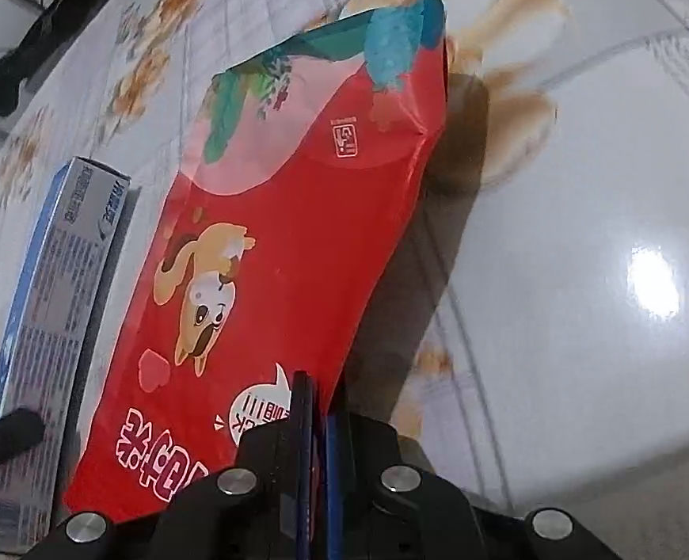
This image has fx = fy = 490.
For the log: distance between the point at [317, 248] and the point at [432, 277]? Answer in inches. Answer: 1.2
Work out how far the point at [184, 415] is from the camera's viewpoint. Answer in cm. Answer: 15.2
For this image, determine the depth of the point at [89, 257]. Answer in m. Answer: 0.214
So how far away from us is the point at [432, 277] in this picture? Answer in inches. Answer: 4.9
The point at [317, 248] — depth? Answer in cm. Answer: 13.0
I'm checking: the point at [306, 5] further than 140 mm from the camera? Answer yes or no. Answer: Yes
